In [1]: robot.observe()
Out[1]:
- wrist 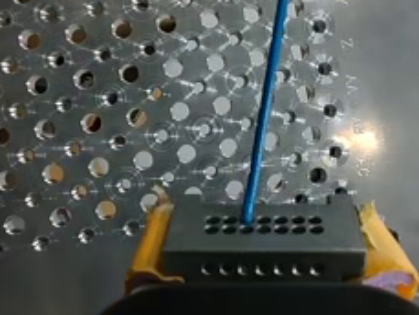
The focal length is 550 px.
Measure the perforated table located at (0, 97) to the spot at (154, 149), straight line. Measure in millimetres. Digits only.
70
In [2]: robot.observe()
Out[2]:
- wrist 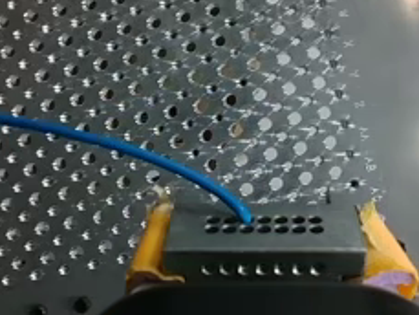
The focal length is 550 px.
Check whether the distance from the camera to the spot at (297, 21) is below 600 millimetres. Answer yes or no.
Yes.
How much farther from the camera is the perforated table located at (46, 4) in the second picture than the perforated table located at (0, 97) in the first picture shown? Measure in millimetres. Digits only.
124
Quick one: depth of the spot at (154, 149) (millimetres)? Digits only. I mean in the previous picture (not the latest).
256
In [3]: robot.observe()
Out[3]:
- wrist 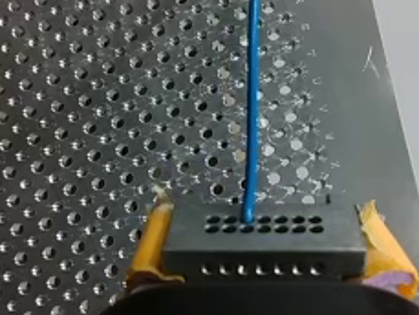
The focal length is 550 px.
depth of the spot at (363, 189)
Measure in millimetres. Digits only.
364
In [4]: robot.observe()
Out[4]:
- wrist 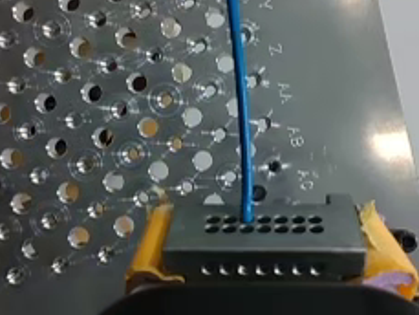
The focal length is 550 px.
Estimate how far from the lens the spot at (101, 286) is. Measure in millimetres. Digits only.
247
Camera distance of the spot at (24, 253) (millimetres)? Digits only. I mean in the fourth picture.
248
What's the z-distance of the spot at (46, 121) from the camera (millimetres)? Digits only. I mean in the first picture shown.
253
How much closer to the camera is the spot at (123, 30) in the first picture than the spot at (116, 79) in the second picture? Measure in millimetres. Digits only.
119
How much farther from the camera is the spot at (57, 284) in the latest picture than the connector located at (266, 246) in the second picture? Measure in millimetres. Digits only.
144
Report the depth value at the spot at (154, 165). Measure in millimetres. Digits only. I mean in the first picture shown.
256
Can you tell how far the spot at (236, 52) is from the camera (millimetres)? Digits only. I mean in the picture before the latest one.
387
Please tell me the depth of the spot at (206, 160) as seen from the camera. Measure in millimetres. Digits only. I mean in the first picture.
257
